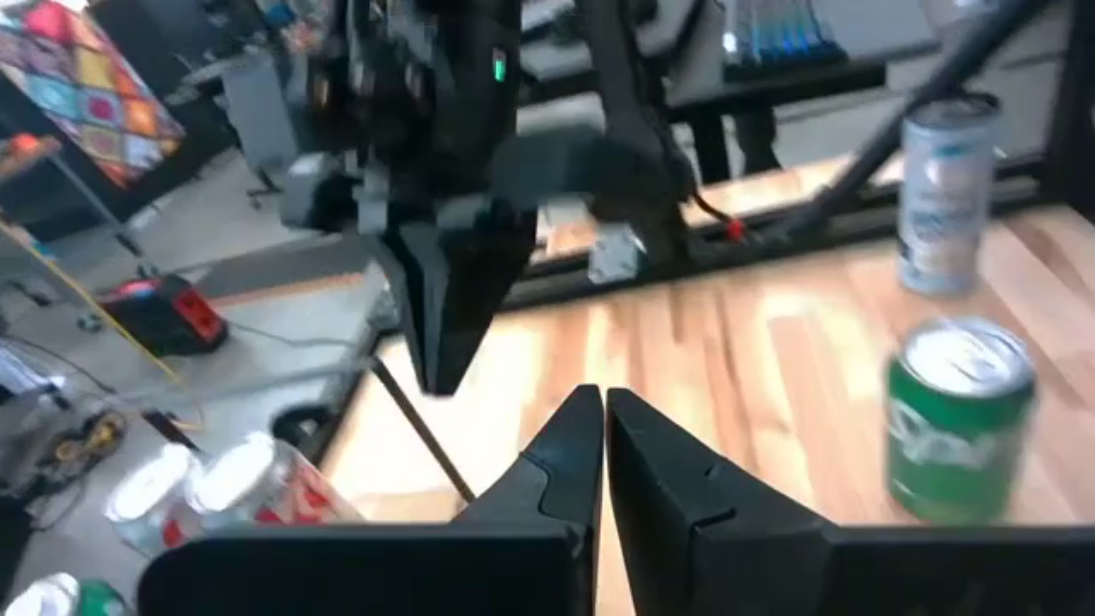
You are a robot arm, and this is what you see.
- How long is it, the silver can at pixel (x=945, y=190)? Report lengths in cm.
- about 15.9 centimeters
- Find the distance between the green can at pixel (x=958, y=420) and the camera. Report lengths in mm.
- about 271 millimeters
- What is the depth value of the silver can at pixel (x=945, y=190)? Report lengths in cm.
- about 40.6 centimeters
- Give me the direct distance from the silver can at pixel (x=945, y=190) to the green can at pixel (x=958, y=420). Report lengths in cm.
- about 21.7 centimeters
